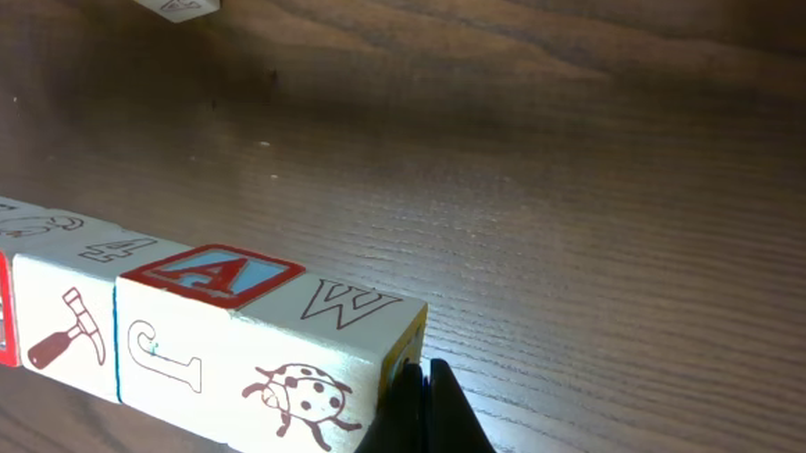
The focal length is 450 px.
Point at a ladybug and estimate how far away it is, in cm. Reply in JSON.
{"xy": [303, 393], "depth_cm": 8.5}
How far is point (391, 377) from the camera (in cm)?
8.6
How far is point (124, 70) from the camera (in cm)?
25.1
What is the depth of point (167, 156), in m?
0.246
